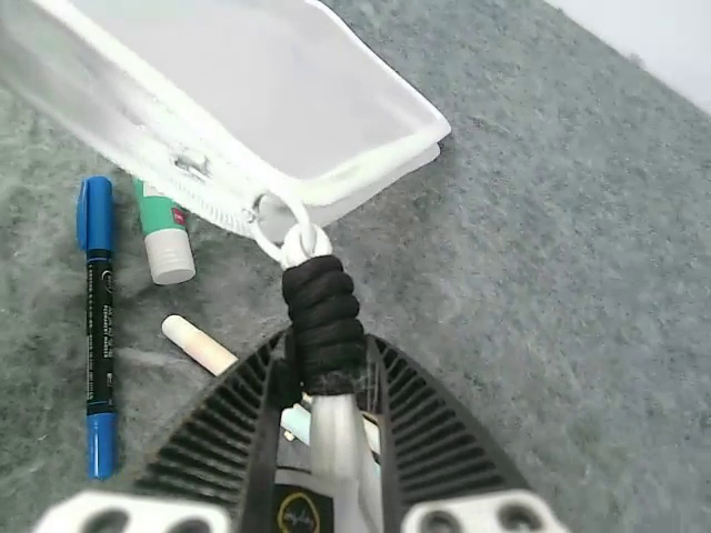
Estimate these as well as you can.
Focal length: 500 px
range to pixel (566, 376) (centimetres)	28
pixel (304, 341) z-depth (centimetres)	13
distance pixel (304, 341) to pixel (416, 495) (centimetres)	5
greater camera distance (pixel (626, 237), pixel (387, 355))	pixel (626, 237)
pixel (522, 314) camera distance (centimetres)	29
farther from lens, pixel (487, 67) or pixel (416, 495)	pixel (487, 67)
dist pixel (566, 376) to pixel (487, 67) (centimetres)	25
